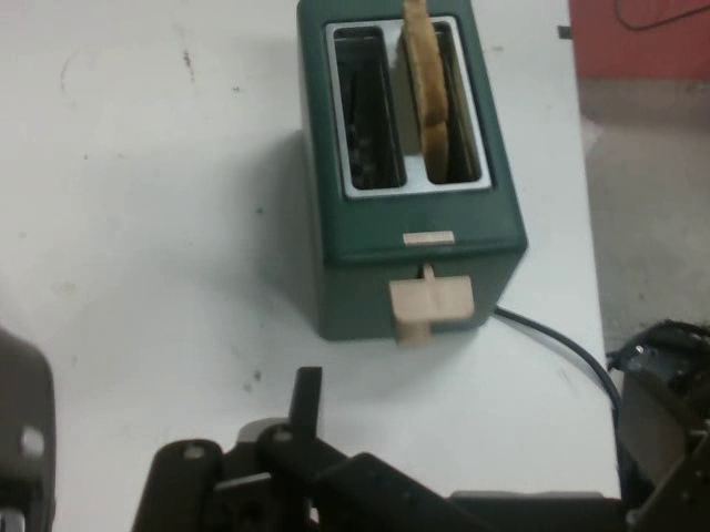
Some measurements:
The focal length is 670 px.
<question>Give a pixel on a beige lever, and its distance along the optical axis in centimeters. Format: JSON</question>
<answer>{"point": [430, 305], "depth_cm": 41.2}</answer>
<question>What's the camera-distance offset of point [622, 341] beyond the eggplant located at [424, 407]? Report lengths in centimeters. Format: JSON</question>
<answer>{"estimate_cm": null}</answer>
